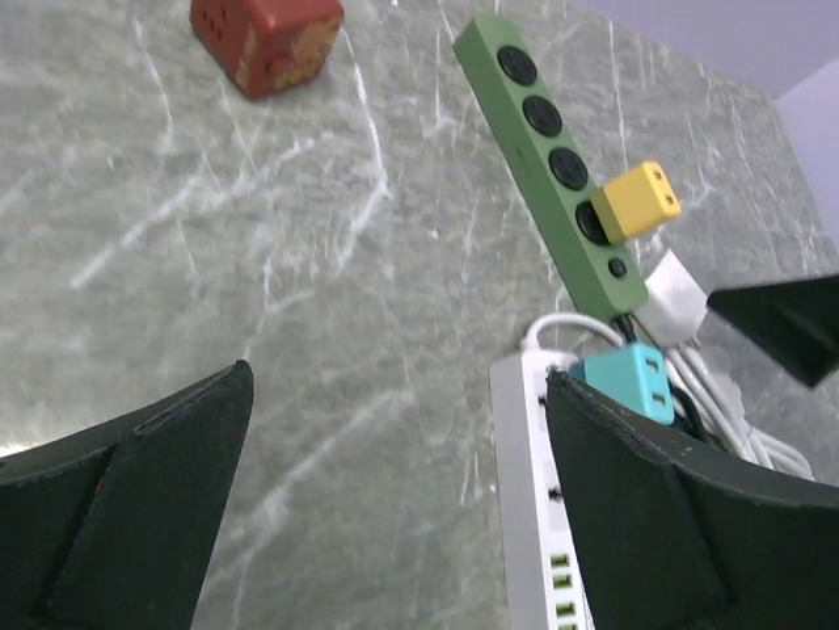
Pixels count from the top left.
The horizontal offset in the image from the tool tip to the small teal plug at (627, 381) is 0.110 m right.
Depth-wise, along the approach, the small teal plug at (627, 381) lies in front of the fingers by 0.059 m.
